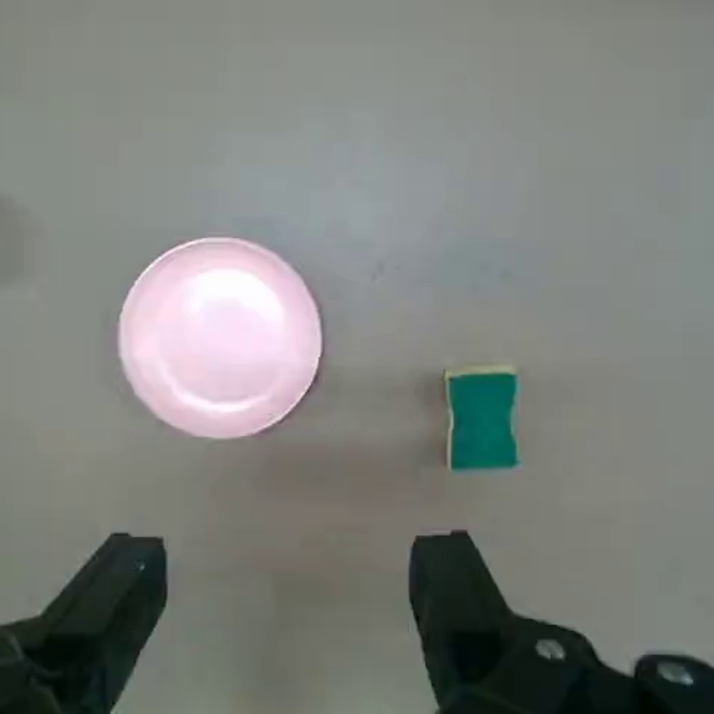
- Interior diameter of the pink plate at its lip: 7.4 in
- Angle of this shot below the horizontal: 83°
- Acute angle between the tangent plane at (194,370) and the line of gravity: 87°
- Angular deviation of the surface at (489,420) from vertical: 88°
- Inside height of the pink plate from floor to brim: 0.7 in
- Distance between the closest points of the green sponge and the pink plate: 4.9 in
